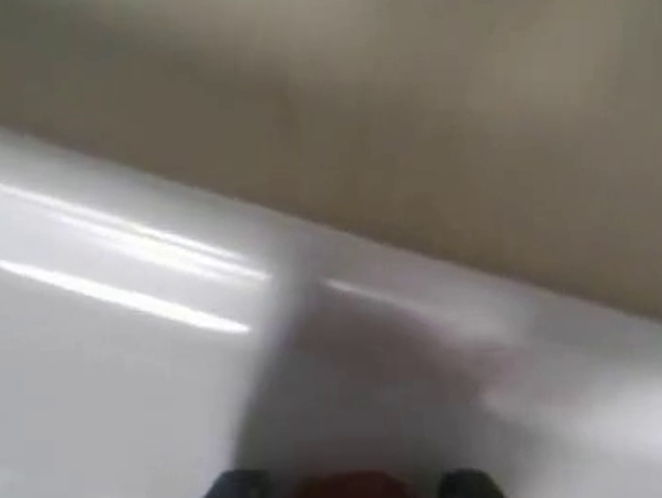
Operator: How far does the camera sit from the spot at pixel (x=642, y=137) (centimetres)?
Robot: Approximately 11.6 cm.
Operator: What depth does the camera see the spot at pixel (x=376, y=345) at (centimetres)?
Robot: About 11.6 cm from the camera.
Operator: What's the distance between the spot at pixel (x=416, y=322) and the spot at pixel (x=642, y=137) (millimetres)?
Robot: Around 37 mm, point to point.
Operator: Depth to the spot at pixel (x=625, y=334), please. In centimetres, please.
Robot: The spot at pixel (x=625, y=334) sits about 11.3 cm away.
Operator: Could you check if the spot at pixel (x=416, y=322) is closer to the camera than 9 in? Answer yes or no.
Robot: Yes
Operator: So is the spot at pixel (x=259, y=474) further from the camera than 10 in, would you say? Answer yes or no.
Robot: No
